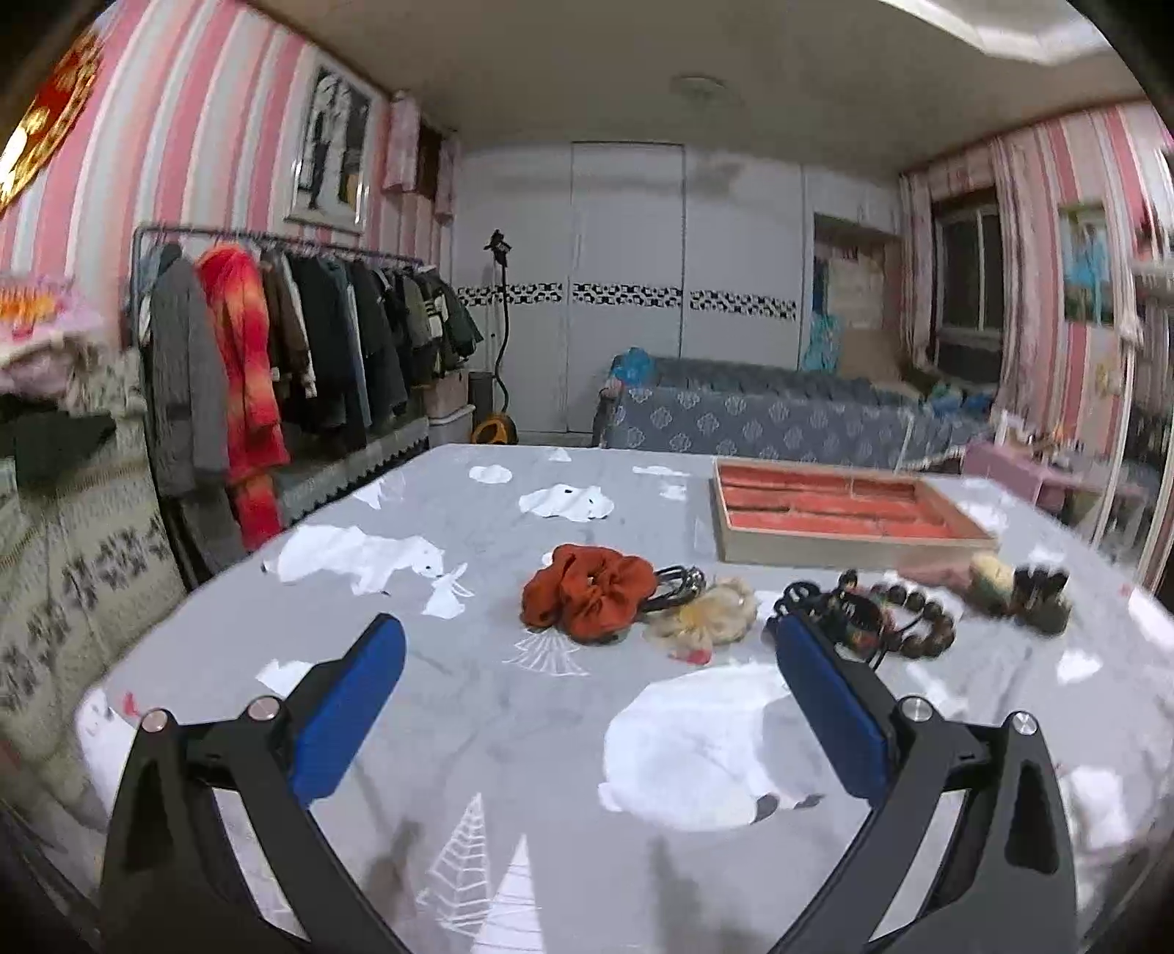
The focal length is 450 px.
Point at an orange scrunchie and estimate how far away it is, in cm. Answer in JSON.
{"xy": [591, 591], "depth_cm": 30.5}
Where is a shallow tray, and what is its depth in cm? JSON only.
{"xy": [859, 547], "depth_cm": 37.2}
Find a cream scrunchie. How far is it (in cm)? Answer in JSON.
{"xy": [705, 617], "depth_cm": 29.6}
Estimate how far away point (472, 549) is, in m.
0.418
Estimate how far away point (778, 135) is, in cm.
264.1
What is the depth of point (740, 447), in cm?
168.5
